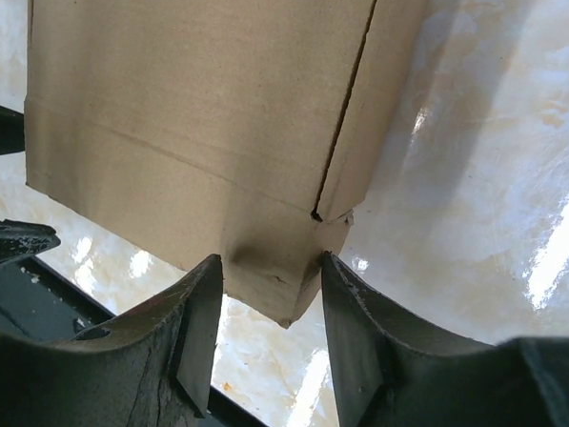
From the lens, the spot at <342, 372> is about 10.1 centimetres away.
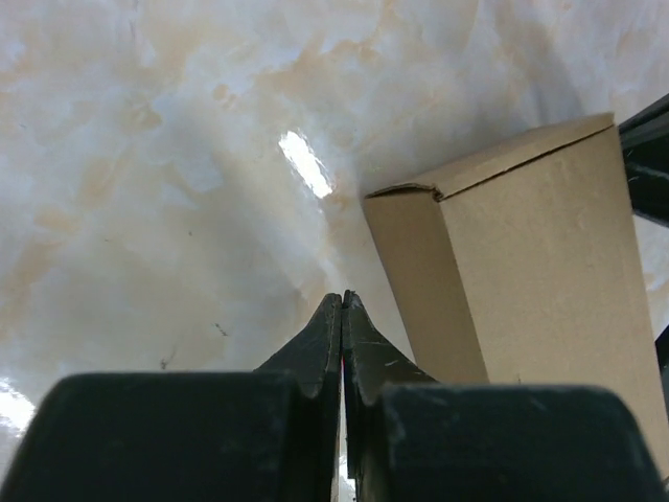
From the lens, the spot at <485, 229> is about 13.8 centimetres away.
